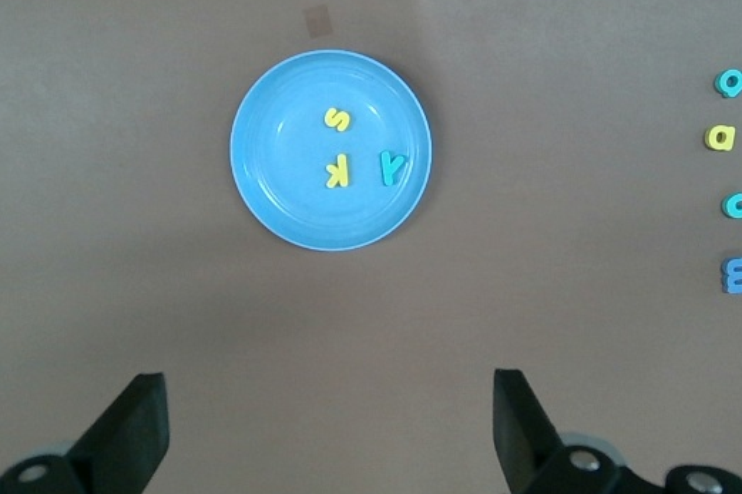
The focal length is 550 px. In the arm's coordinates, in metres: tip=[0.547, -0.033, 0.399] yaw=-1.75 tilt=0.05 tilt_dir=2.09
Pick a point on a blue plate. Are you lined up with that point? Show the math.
Blue plate: at (324, 106)
Where the gripper would land: (374, 185)
Offset right in the picture ≈ -0.049 m
Offset up in the picture ≈ 0.081 m
Picture right, in the arm's axes = (cos(yaw), sin(yaw)) = (cos(-1.75), sin(-1.75)) = (-0.178, -0.984)
Picture up, in the arm's axes = (-sin(yaw), cos(yaw)) = (0.984, -0.178)
Move = offset right · picture right + offset up · picture up = -0.049 · (-0.178, -0.984) + 0.081 · (0.984, -0.178) = (0.088, 0.034) m
Goal = tip + move = (0.547, -0.033) + (0.088, 0.034) = (0.635, 0.001) m
Distance to move = √(0.088² + 0.034²) = 0.094 m
Lined up (within 0.02 m)? 0.094 ≥ 0.02, so no
